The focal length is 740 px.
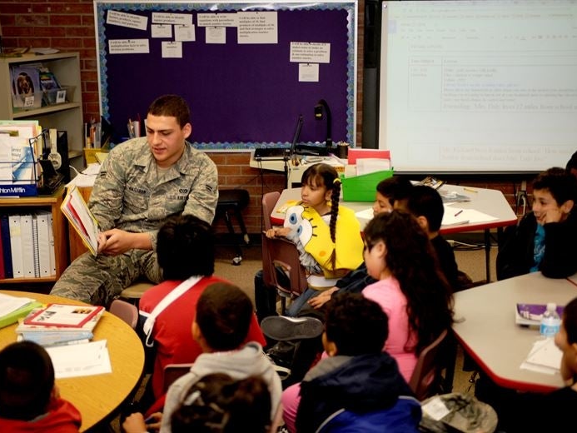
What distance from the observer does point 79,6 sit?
5.45m

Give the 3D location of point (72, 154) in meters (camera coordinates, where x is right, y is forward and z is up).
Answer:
(-1.57, 5.38, 0.45)

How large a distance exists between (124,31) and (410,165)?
2.35 meters

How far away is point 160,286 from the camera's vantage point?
99.5 inches

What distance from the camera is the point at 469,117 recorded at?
5.52 meters

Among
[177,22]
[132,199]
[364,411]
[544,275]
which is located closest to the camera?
[364,411]

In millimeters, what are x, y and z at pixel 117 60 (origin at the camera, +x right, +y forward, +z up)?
(-1270, 5514, 1162)

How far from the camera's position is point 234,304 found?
205 cm

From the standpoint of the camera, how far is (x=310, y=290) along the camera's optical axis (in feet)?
11.0

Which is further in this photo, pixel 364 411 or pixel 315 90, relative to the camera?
pixel 315 90

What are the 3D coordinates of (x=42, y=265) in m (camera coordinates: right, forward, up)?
(-1.26, 3.79, -0.25)

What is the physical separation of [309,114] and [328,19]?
27.8 inches

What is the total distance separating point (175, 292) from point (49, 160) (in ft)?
5.72

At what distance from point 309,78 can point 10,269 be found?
268 centimetres

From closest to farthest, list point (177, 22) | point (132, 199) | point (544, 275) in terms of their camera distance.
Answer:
1. point (544, 275)
2. point (132, 199)
3. point (177, 22)

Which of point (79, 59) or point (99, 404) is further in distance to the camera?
point (79, 59)

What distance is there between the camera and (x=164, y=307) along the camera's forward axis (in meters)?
2.41

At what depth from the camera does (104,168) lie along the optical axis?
361 centimetres

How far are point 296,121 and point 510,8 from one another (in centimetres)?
175

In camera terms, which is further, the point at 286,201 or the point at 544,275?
the point at 286,201

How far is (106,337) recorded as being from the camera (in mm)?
2444

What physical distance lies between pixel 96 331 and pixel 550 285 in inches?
67.4

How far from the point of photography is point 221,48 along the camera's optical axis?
5.49 m
